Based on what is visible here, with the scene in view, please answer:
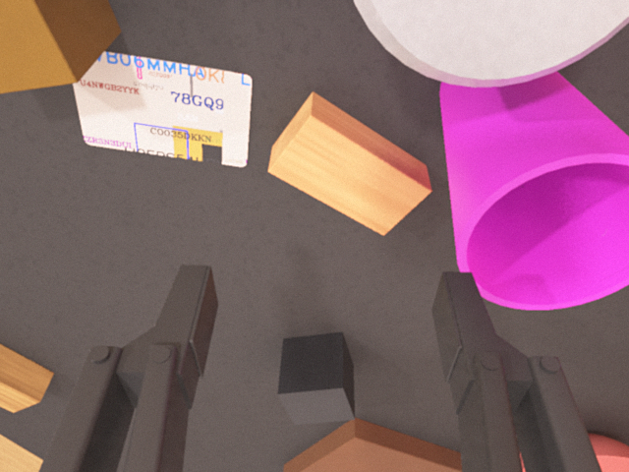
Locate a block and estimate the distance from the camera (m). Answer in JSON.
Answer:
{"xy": [348, 166], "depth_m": 0.242}

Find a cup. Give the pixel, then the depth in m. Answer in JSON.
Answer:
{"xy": [554, 212], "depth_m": 0.200}

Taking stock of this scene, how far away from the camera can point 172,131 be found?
259 millimetres

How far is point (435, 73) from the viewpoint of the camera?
0.119m

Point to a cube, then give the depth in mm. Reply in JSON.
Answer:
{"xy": [316, 379], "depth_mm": 351}

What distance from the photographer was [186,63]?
234 mm

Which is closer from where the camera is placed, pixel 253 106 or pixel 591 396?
pixel 253 106

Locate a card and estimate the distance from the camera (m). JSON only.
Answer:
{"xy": [165, 108], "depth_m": 0.250}

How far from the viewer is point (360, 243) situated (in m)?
0.310

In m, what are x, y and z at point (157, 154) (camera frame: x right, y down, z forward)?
(-0.085, -0.044, 0.270)

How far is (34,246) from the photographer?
0.323 m

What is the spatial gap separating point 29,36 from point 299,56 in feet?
0.355

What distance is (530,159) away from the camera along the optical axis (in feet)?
0.463

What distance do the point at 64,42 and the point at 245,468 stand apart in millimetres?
505

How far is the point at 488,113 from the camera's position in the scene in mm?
173

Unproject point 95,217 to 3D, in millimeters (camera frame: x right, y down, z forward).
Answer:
(-133, -11, 304)

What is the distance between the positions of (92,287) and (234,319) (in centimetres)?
10.1

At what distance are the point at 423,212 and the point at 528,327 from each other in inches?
5.75

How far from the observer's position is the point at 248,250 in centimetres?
31.8
